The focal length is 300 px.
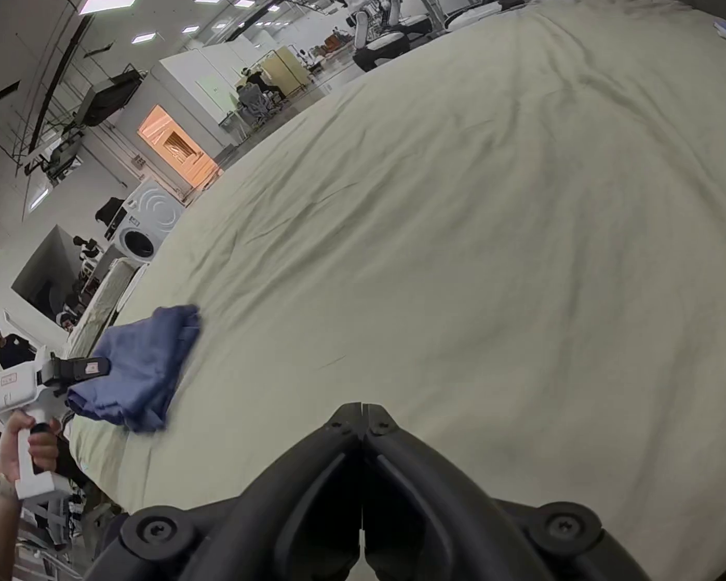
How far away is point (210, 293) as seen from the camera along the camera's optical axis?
35.9cm

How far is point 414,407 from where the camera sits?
13.6 centimetres

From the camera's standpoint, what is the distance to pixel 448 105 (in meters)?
0.308

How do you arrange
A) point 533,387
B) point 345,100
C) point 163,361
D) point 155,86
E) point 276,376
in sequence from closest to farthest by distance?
1. point 533,387
2. point 276,376
3. point 163,361
4. point 345,100
5. point 155,86

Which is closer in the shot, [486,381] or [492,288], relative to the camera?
[486,381]

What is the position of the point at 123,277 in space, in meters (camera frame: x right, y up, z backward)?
(-1.617, 0.078, -1.567)

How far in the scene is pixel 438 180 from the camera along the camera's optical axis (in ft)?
0.748

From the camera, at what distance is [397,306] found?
0.178 metres

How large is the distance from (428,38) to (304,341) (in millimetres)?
4682

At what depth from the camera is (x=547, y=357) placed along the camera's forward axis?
11.3cm

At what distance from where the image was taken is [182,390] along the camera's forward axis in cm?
26.8

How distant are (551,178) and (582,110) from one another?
106mm

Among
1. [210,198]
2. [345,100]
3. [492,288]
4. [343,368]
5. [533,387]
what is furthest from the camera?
[210,198]

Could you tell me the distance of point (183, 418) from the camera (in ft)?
0.782

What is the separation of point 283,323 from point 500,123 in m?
0.266

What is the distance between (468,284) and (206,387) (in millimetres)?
242

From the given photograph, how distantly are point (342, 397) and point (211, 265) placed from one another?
0.366 metres

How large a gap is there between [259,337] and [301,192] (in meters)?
0.218

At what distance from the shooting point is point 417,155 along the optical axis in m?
0.271

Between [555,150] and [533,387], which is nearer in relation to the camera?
[533,387]

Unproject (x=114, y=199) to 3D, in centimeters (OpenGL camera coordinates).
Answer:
(-250.9, 90.3, -219.3)

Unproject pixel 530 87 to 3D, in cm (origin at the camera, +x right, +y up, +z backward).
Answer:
(18.6, 22.1, -24.0)

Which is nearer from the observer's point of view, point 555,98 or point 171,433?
point 555,98
